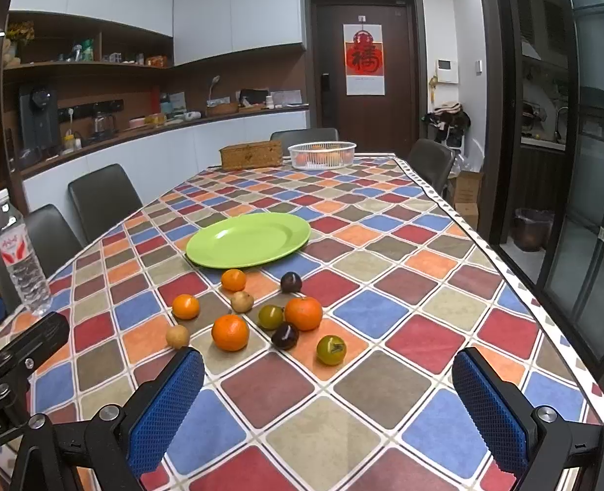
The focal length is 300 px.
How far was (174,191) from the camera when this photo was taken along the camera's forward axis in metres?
1.02

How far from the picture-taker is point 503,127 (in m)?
1.60

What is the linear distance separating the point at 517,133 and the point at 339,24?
1706 mm

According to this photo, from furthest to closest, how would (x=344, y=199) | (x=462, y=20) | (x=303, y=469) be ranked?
(x=462, y=20), (x=344, y=199), (x=303, y=469)

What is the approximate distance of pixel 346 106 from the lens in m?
2.42

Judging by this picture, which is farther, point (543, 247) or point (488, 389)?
point (543, 247)

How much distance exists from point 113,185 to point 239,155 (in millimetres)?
634

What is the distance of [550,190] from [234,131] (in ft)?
8.17

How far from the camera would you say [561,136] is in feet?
6.32

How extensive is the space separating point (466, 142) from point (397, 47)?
41.00 inches

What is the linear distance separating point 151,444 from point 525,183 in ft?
7.93

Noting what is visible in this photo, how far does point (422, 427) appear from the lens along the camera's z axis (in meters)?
0.20

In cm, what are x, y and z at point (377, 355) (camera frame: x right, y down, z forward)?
(7.3, 10.8, 27.6)

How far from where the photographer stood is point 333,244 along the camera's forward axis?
1.668ft

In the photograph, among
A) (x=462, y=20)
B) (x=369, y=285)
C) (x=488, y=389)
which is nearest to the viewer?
(x=488, y=389)

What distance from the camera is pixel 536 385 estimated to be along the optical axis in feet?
0.65

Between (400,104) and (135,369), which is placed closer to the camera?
(135,369)

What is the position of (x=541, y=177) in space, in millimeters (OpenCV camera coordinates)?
(1774, -541, 1697)

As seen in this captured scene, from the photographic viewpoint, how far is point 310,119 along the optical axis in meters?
2.20

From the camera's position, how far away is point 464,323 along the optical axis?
29.7 centimetres

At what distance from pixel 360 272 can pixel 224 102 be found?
2374 mm

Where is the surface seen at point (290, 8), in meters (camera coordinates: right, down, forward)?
(-0.128, -1.708, 1.690)

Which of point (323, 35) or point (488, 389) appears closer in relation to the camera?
point (488, 389)
